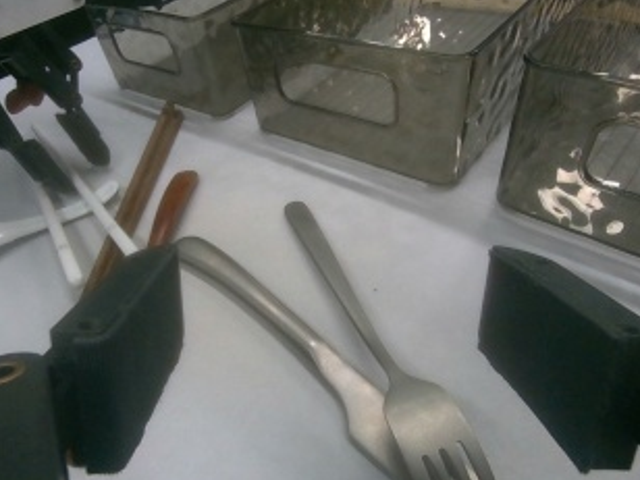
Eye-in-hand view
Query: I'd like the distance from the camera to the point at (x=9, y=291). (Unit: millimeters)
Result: I'd say 237 mm.
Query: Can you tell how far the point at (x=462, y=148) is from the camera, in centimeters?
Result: Somewhere near 24 cm.
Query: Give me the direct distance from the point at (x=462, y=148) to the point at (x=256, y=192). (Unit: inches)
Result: I'd say 5 in.
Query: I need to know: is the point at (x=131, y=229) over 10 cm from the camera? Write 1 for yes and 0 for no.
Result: 1
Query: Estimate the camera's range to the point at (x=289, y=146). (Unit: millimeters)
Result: Looks like 308 mm.
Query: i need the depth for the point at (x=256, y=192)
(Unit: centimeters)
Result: That's 28 cm.
